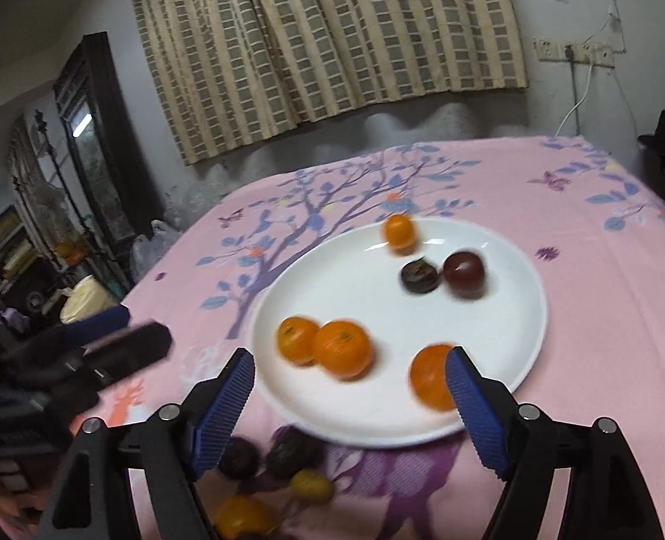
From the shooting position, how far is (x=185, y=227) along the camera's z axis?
139.5 cm

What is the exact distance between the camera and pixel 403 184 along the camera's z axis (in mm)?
470

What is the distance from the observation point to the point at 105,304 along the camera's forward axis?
12.25 inches

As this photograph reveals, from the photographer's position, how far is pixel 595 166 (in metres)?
0.335

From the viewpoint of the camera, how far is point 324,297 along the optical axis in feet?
1.028

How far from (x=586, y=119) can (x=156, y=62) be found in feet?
5.761

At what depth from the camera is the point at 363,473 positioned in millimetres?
162

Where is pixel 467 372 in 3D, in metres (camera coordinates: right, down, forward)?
(0.046, 0.035, 0.091)

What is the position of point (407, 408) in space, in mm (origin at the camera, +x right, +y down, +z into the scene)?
(50, 96, 186)

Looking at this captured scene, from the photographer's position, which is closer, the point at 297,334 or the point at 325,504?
the point at 325,504

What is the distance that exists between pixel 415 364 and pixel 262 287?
241mm

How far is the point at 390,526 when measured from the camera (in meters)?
0.128

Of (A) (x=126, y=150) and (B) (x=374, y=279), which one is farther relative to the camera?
(A) (x=126, y=150)

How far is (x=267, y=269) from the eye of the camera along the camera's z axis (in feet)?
1.324

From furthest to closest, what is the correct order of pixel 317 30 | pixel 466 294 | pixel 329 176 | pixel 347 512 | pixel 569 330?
pixel 317 30 > pixel 329 176 > pixel 466 294 > pixel 569 330 > pixel 347 512

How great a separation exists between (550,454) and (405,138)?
1.092 m

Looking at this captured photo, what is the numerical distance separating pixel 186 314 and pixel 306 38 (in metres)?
0.868
